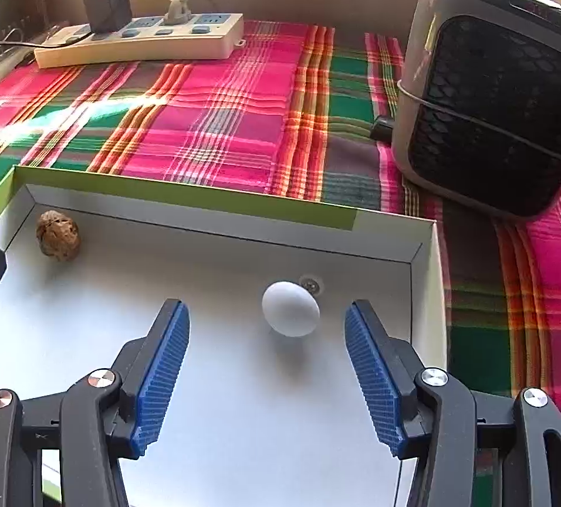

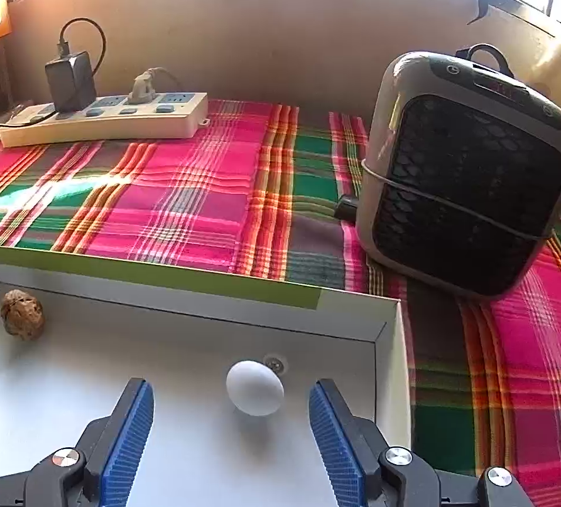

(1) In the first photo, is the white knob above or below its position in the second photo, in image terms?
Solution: above
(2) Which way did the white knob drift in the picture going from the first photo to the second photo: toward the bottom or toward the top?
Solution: toward the bottom
